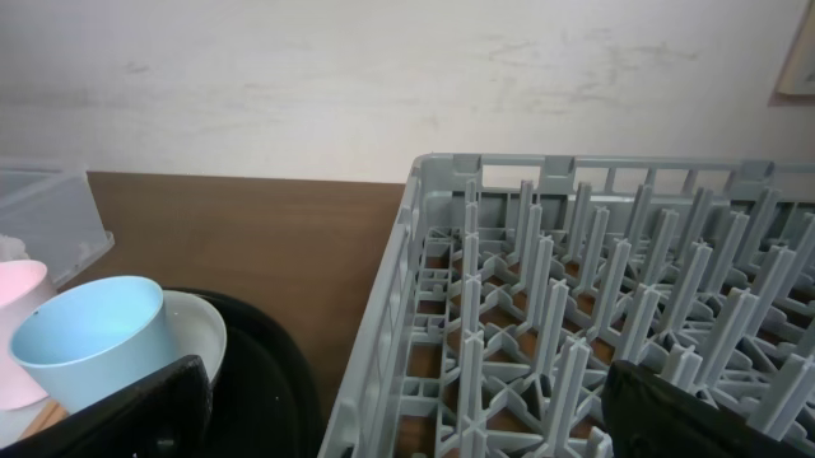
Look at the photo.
Would a person facing the camera need to reach to their left to get the pink cup at pixel (27, 288)?
no
The pink cup at pixel (27, 288) would end up on which side, left or right, if the picture were turned through 180°?
right
